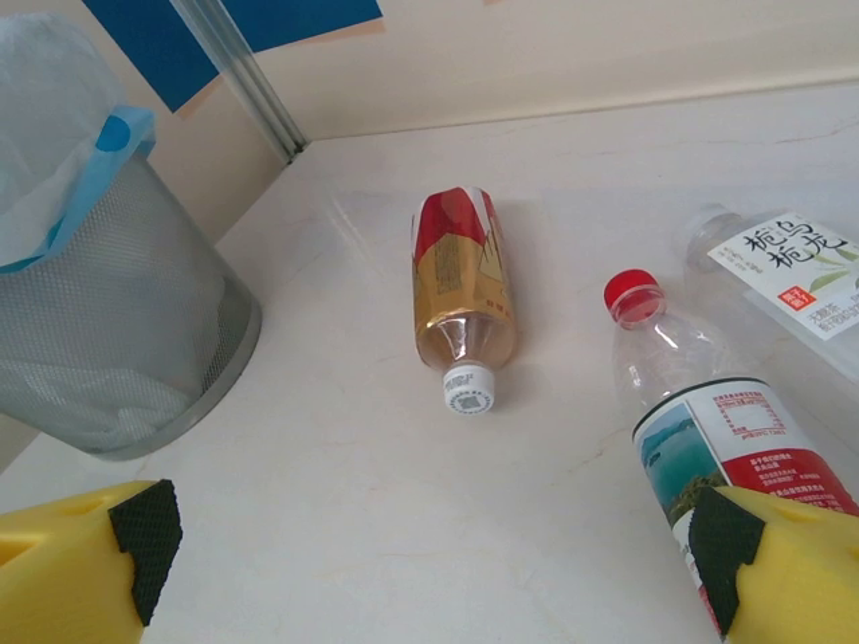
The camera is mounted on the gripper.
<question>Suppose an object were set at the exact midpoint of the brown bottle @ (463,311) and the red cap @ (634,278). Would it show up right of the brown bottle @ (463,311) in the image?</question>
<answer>Yes.</answer>
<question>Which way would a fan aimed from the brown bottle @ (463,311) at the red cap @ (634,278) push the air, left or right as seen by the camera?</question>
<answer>Right.</answer>
